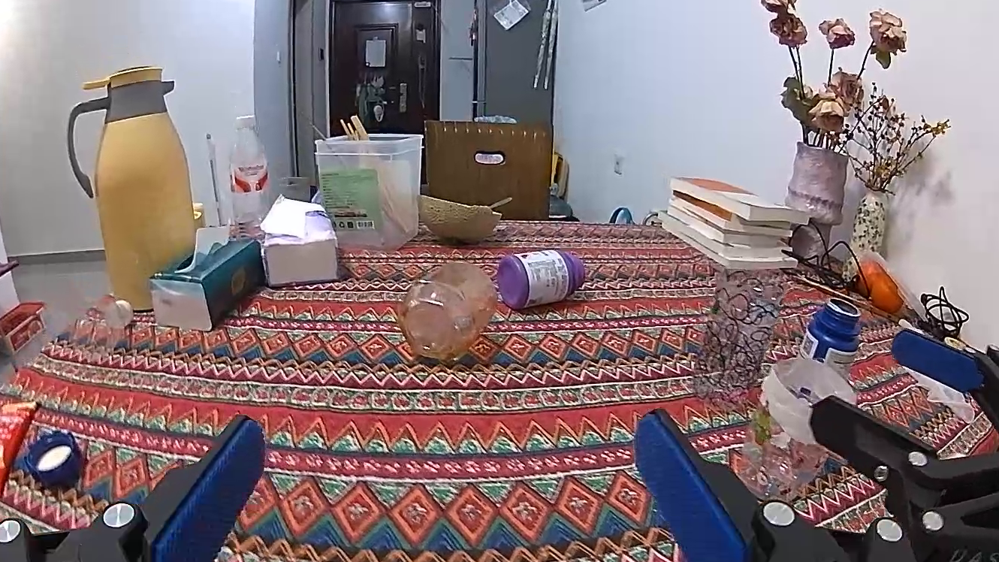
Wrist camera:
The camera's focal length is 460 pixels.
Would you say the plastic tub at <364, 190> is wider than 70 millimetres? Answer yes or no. Yes
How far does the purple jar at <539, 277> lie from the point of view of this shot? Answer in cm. That's 51.5 centimetres.
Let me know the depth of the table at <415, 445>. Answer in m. 0.329 metres, roughly.
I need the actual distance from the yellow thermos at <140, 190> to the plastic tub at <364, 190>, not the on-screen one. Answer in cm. It comes to 33.8 centimetres.
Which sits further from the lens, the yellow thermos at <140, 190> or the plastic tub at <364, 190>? The more distant is the plastic tub.
